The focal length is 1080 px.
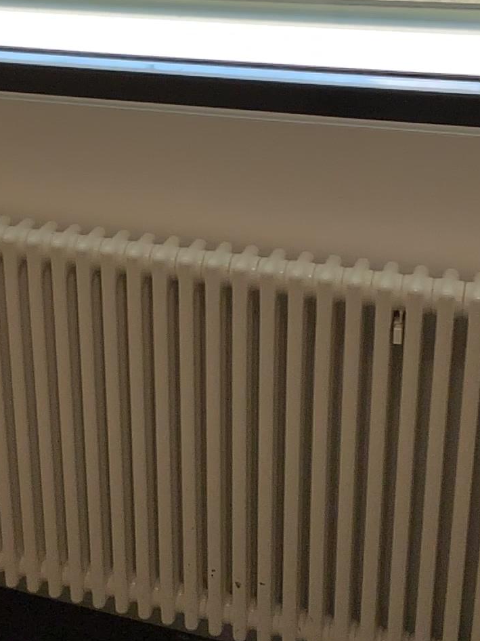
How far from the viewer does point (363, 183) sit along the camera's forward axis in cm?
171

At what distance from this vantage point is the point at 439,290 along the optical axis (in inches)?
65.8

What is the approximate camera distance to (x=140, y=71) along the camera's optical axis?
1.75m

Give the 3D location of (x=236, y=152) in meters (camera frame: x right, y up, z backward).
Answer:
(0.00, 0.27, -1.75)

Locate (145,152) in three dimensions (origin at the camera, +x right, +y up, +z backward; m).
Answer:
(-0.16, 0.28, -1.80)

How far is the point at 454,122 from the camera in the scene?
1.63m

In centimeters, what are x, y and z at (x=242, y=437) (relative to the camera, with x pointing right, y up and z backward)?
(0, -20, -188)

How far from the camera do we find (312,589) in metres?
1.97

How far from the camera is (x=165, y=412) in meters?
1.90

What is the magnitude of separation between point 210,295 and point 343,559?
52cm

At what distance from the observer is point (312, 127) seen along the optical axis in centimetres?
169

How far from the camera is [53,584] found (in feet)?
7.11

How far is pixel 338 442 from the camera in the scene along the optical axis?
5.97 feet
